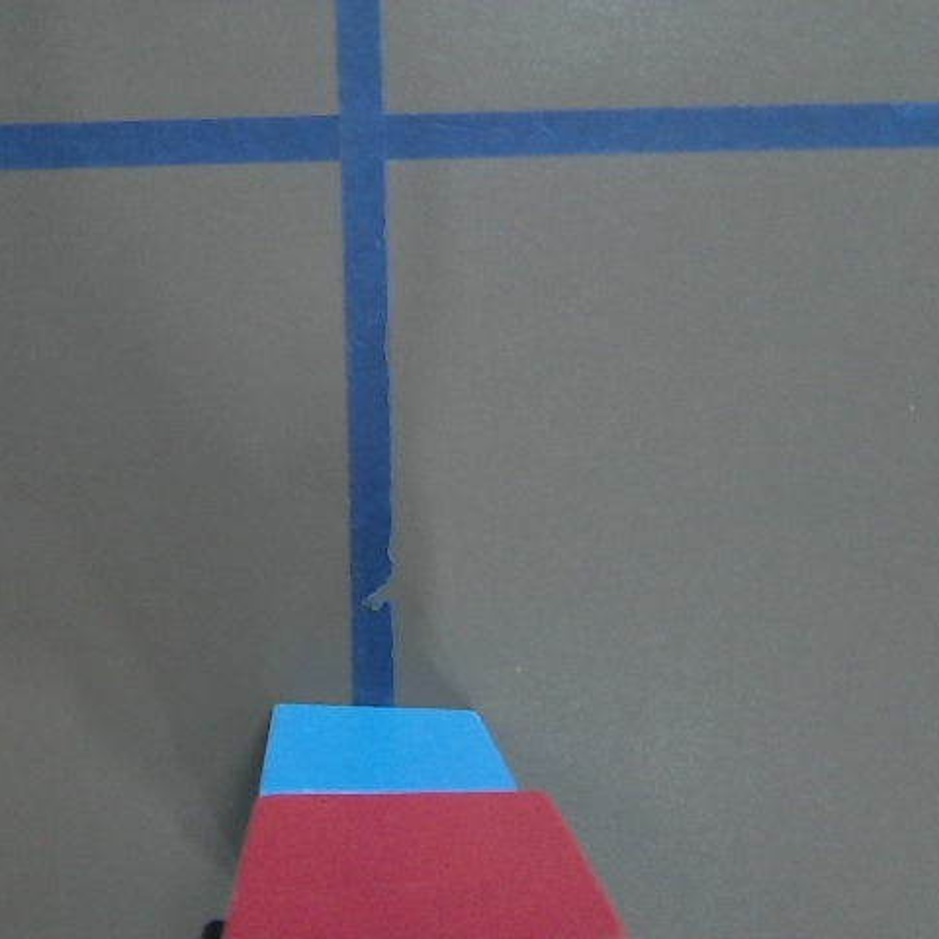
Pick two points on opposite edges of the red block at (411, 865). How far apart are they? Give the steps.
Real size ≈ 5.0 cm
Opposite edges: (241, 865), (587, 865)
Apparent size = 587 − 241 = 346 px
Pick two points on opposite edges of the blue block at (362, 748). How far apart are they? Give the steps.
Real size ≈ 4.7 cm
Opposite edges: (266, 750), (493, 746)
Apparent size = √((493 − 266)² + (750 − 746)²) = 227 px
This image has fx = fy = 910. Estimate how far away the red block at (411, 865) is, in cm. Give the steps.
Depth = focal length × real size / apparent size = 910 × 5.0 / 346 = 13.2 cm
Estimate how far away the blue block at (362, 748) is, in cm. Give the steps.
Depth = focal length × real size / apparent size = 910 × 4.7 / 227 = 18.8 cm
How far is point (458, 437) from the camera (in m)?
0.209
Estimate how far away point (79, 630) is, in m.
0.211
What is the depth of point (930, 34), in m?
0.203
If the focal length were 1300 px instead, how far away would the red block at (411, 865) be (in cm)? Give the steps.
Depth = focal length × real size / apparent size = 1300 × 5.0 / 346 = 18.8 cm
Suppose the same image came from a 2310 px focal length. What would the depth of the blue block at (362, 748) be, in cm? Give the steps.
Depth = focal length × real size / apparent size = 2310 × 4.7 / 227 = 47.8 cm
